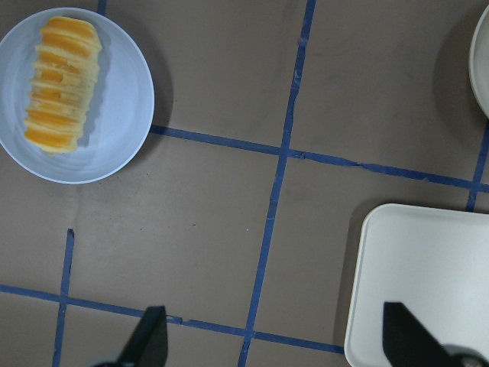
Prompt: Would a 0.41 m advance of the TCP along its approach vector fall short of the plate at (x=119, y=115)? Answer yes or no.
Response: No

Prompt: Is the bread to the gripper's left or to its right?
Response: left

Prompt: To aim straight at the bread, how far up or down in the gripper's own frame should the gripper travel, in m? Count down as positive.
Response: -0.157

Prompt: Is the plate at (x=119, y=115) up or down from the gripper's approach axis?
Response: up

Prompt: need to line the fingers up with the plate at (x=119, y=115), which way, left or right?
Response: left

